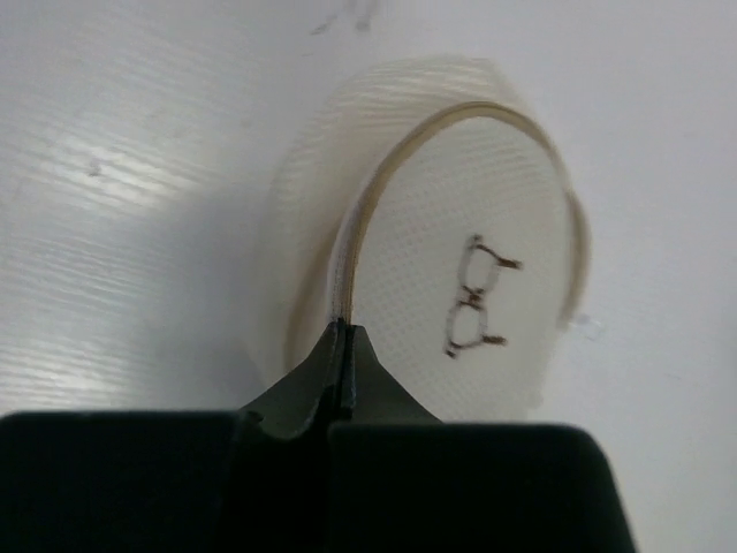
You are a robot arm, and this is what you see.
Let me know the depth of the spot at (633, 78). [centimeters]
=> About 29.1 cm
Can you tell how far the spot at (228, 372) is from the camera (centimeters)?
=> About 21.3 cm
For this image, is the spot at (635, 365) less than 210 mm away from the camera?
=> No
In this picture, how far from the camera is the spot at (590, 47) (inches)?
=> About 10.8 in
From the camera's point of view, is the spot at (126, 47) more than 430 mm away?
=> No
